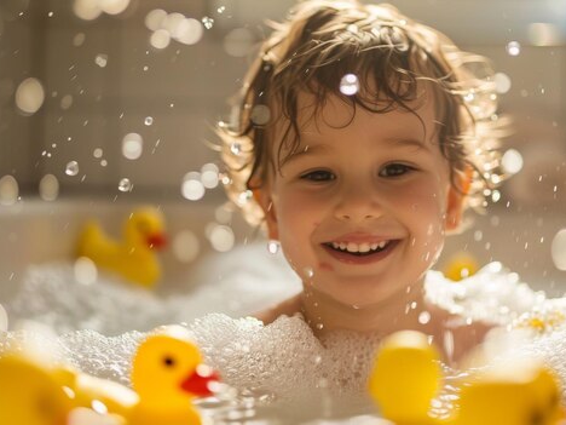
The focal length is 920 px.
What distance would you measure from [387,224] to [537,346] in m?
0.25

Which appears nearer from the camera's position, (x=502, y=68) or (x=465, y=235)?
(x=465, y=235)

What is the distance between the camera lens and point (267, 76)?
135cm

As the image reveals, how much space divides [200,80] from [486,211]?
85 centimetres

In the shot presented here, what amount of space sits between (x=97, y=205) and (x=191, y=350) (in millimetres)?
1524

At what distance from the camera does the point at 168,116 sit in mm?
2499

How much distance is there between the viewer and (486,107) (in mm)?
1555

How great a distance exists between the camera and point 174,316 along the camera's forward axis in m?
1.86

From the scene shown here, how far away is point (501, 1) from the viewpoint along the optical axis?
8.07 feet

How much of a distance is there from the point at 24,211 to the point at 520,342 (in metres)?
1.07

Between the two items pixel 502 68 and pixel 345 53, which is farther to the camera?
pixel 502 68

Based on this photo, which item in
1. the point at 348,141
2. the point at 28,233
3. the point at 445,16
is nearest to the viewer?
the point at 348,141

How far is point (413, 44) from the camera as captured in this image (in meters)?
1.28

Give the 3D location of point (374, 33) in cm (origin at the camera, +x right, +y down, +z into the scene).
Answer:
(13, -25, 126)

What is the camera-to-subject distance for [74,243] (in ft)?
6.78

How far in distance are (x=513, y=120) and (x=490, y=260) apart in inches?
22.0

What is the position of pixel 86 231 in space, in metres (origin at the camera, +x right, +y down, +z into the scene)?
(-0.43, 0.04, 2.05)

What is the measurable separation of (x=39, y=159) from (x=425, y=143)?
4.54 feet

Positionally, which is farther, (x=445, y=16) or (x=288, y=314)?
(x=445, y=16)

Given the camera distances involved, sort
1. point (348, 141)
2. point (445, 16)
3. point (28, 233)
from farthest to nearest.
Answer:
1. point (445, 16)
2. point (28, 233)
3. point (348, 141)

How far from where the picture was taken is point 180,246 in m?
2.29

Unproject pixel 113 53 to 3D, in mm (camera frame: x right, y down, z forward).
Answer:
(-449, -418, 2444)

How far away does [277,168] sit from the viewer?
1.29m
